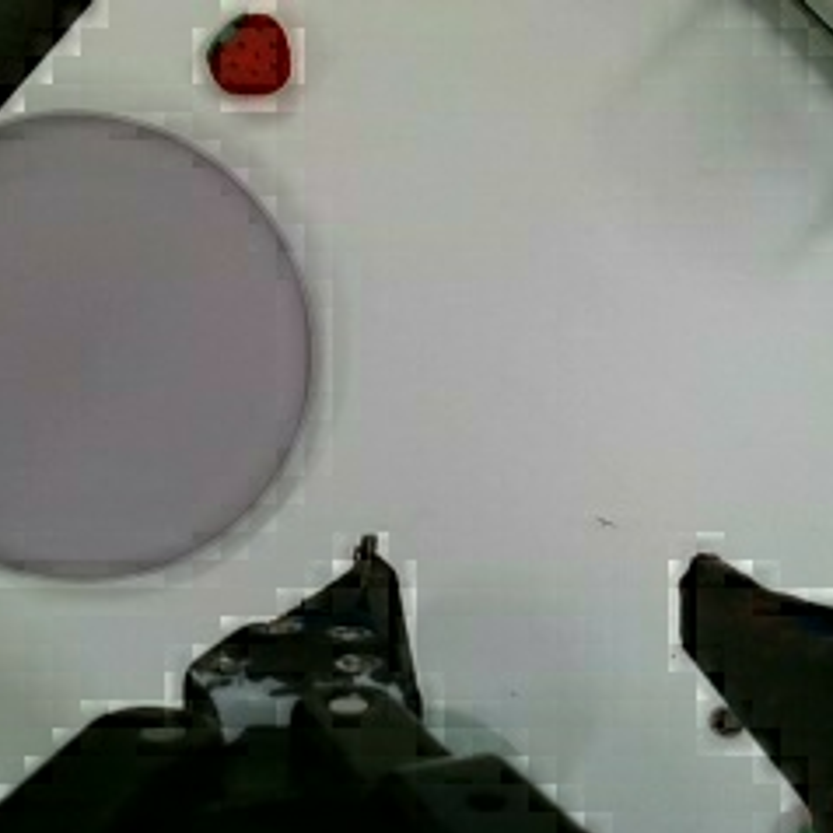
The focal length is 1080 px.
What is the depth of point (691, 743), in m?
0.563
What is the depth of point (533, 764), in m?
0.559
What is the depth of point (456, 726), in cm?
55.7
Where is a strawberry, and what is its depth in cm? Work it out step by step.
Pixel: (250, 57)
Edge pixels: (208, 54), (288, 54)
Apparent size = 288 - 208 = 80 px
Physical size ≈ 4.1 cm
Distance from the camera = focal length * physical size / apparent size = 1080 * 4.1 / 80 = 55.4 cm
